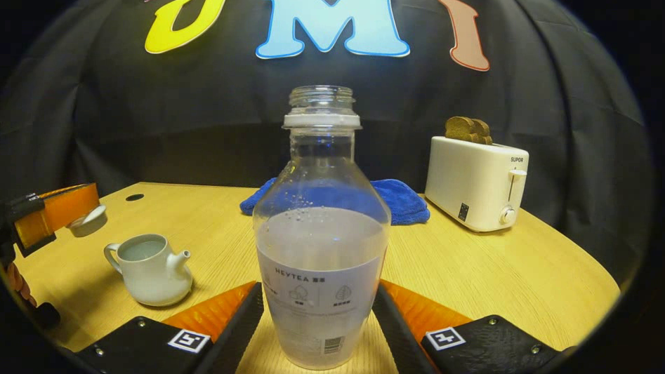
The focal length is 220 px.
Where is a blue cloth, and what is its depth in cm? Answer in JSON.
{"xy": [406, 203], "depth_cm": 36.5}
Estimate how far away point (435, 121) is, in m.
0.423
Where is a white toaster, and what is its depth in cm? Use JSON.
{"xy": [477, 171], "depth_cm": 26.9}
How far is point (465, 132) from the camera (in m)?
0.313
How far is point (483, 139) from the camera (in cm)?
29.7
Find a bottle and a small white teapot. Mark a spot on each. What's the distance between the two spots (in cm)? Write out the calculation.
Bottle: pixel (321, 217), depth: about 8.3 cm
Small white teapot: pixel (153, 269), depth: about 14.3 cm
Difference across the image: about 15.9 cm
Depth difference = 14.3 - 8.3 = 6.0 cm
Total distance = sqrt(difference across the image^2 + depth difference^2) = sqrt(15.9^2 + 6.0^2) = 17.0 cm
